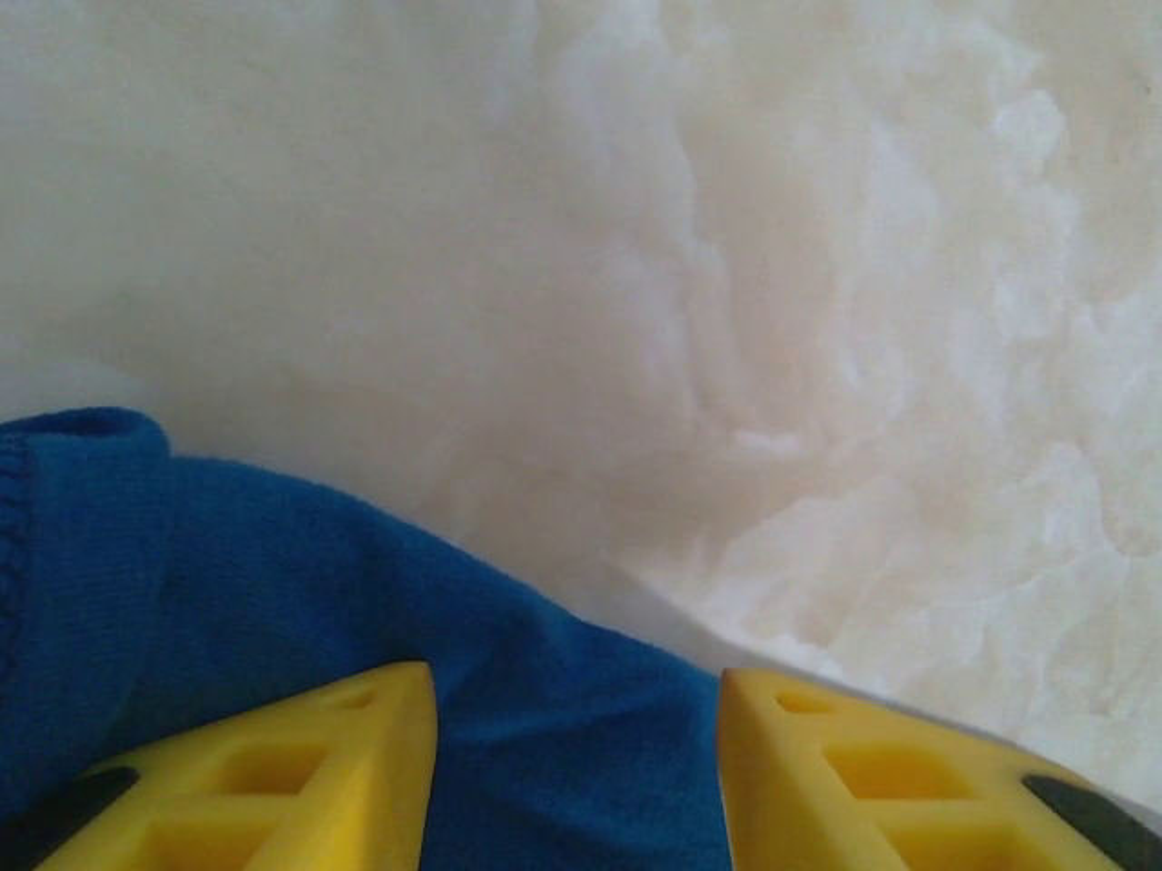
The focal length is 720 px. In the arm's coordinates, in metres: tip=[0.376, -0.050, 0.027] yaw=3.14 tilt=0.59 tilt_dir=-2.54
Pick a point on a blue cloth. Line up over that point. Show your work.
Blue cloth: at (178, 594)
Where the gripper would land: (546, 676)
Gap right in the picture ≈ -0.045 m
Gap up in the picture ≈ 0.020 m
Picture right, in the arm's axes = (cos(yaw), sin(yaw)) = (cos(3.14), sin(3.14)) = (-1.000, 0.002)
Picture up, in the arm's axes = (-sin(yaw), cos(yaw)) = (-0.002, -1.000)
Move = gap right × picture right + gap up × picture up = -0.045 × (-1.000, 0.002) + 0.020 × (-0.002, -1.000) = (0.045, -0.020) m
New position = tip + move = (0.376, -0.050) + (0.045, -0.020) = (0.421, -0.070) m
Length of the move = √(0.045² + (-0.020)²) = 0.049 m
Lined up already (within 0.02 m)? 0.049 ≥ 0.02, so no
